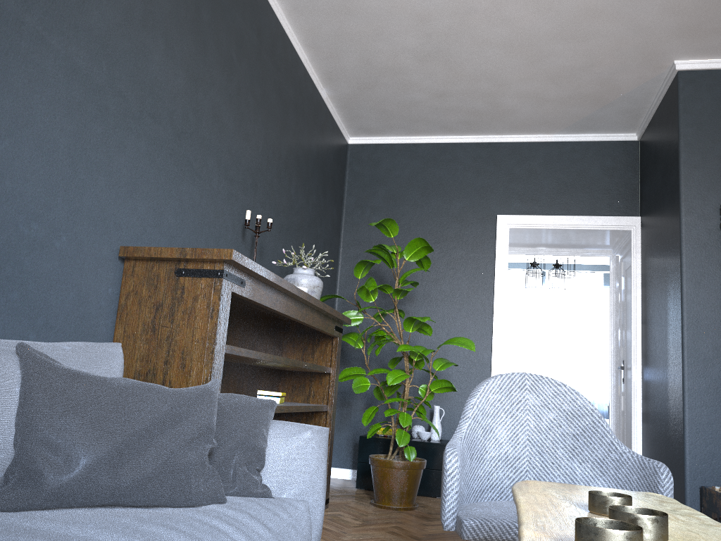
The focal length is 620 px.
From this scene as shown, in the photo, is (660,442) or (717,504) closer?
(717,504)

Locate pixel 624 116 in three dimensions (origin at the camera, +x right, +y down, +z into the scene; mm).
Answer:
(2080, -1292, 4925)

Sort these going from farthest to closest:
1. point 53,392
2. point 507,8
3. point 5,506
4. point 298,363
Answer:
point 507,8
point 298,363
point 53,392
point 5,506

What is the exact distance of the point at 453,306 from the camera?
5.27 metres

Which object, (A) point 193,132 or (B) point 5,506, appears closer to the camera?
(B) point 5,506

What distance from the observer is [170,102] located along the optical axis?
2663 millimetres

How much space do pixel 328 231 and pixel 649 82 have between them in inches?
103

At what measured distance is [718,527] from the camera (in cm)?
92

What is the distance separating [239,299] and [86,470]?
1.97 m

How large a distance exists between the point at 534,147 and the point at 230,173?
122 inches

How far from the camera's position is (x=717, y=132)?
3993mm

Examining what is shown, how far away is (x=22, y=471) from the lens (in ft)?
4.05

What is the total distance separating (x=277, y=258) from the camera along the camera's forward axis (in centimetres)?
401

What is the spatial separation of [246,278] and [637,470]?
4.96 ft

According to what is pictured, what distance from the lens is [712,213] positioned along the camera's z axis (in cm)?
391

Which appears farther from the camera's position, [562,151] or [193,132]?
[562,151]

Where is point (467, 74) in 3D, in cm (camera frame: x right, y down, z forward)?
(77, -147, 447)

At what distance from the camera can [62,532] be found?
1129mm

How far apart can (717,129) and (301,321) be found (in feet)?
9.70

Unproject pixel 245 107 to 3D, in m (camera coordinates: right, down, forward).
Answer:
(-0.63, -0.95, 3.43)

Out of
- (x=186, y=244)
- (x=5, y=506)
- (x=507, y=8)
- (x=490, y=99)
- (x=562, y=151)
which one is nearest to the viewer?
(x=5, y=506)

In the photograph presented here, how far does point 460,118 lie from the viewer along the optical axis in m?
5.18

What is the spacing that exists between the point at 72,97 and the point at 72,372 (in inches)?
43.4
